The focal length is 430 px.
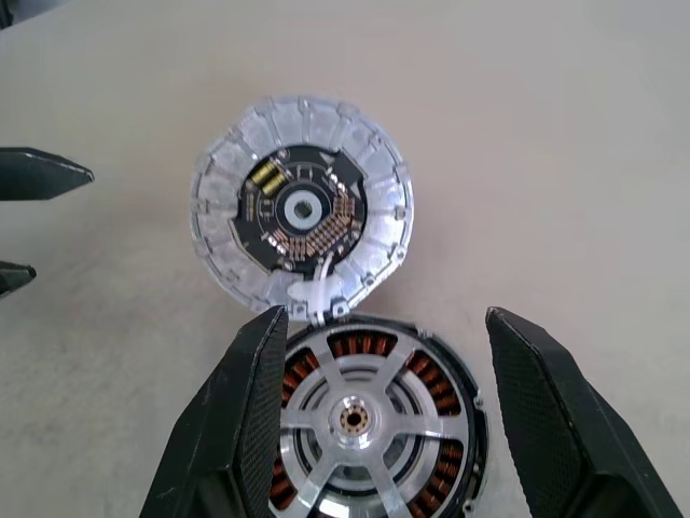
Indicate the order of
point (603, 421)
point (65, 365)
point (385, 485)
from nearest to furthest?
1. point (603, 421)
2. point (385, 485)
3. point (65, 365)

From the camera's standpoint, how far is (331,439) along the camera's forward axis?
13.7 centimetres

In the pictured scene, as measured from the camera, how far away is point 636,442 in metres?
0.066

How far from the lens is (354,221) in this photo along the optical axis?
16.3cm

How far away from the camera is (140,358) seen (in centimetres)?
20.7

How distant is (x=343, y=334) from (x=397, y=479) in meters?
0.050

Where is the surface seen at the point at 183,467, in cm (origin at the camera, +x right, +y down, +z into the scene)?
(-2.3, 3.1, 6.3)

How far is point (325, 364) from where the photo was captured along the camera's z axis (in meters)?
0.147

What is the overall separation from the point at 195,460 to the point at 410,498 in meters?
0.087

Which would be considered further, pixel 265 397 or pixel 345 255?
pixel 345 255

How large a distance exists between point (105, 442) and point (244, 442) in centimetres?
15.3

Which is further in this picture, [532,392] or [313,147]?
[313,147]

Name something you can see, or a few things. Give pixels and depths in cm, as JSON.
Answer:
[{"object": "spoked rotor", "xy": [431, 377], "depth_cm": 14.3}]

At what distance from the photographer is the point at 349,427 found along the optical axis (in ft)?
0.454

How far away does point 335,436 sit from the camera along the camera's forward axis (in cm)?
13.7

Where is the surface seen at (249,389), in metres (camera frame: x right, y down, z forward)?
(-0.016, 0.023, 0.075)

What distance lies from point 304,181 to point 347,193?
1.7 centimetres

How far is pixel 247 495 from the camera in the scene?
6.7 cm
